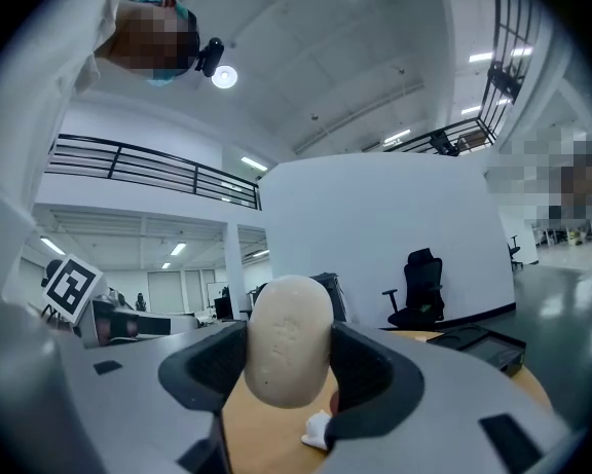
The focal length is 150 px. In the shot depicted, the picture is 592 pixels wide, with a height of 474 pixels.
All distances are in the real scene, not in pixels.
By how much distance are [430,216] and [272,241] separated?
8.464 feet

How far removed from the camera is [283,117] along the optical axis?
4.087 metres

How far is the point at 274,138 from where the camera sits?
460.3cm

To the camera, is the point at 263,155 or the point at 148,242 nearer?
the point at 148,242

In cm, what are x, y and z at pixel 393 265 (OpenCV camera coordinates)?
(123.7, 35.4, 177.3)

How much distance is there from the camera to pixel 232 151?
4286 millimetres

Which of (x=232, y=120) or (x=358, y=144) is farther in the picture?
(x=358, y=144)

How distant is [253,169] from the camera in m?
5.255

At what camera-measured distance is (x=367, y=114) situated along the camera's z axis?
4080 mm

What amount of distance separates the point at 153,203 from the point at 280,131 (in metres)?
4.296

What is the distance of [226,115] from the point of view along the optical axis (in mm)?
3311

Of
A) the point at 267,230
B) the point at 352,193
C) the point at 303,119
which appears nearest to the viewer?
the point at 352,193

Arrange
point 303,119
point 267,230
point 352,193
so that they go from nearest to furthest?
point 352,193
point 267,230
point 303,119

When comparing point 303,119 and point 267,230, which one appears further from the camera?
point 303,119

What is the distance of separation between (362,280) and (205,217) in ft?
8.568

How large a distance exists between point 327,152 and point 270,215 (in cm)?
415.1

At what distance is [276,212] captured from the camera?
3.038 meters

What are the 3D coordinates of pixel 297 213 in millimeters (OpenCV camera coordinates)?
(28, -419, 2733)

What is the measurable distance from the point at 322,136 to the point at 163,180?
4846mm

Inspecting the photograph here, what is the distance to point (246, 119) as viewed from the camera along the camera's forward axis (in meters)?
3.777

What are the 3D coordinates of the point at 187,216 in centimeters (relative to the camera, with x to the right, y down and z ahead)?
(-170.5, -34.2, 214.9)

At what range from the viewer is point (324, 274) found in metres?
2.100

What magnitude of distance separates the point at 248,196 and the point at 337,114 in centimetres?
387.6
